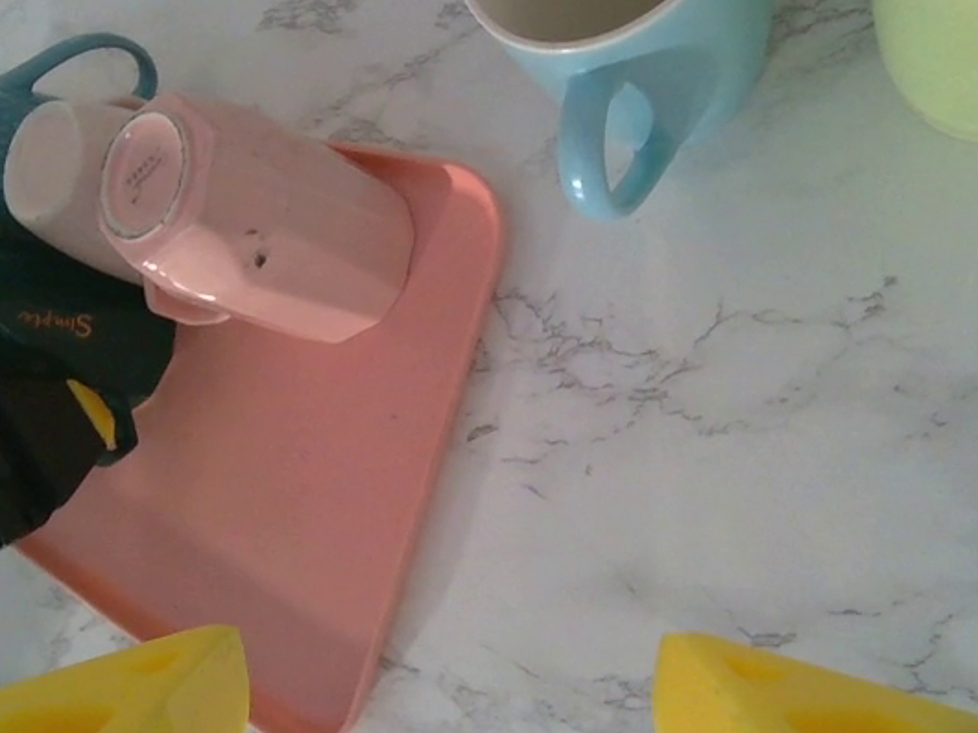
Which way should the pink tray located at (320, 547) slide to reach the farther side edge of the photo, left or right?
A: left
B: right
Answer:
B
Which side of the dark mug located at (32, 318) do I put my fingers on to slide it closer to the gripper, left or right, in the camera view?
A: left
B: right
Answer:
A
